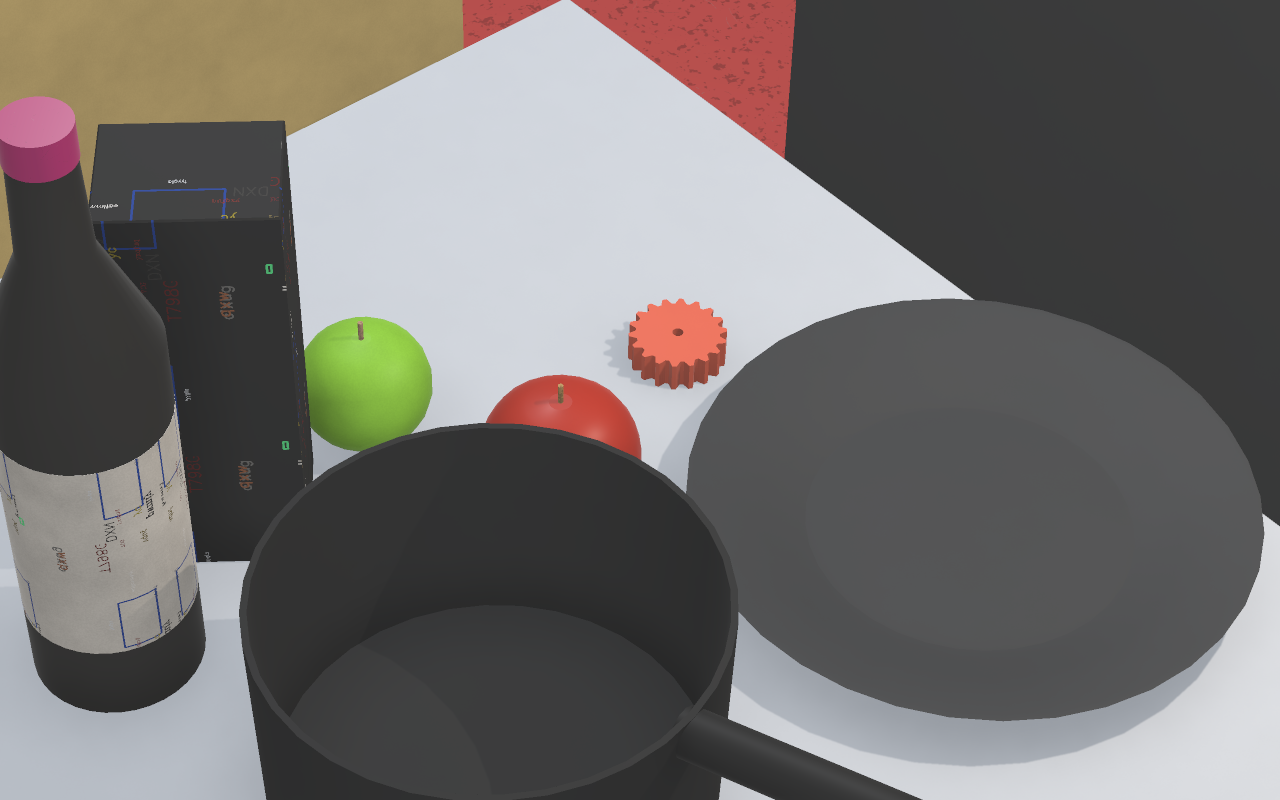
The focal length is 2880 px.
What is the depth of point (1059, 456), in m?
1.372
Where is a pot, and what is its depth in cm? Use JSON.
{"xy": [504, 632], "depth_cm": 128.7}
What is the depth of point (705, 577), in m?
1.202
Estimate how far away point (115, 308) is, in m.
1.122
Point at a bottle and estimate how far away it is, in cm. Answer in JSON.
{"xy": [88, 442], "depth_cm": 113.8}
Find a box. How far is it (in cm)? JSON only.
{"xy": [217, 308], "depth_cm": 120.6}
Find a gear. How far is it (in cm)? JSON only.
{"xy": [677, 343], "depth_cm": 140.5}
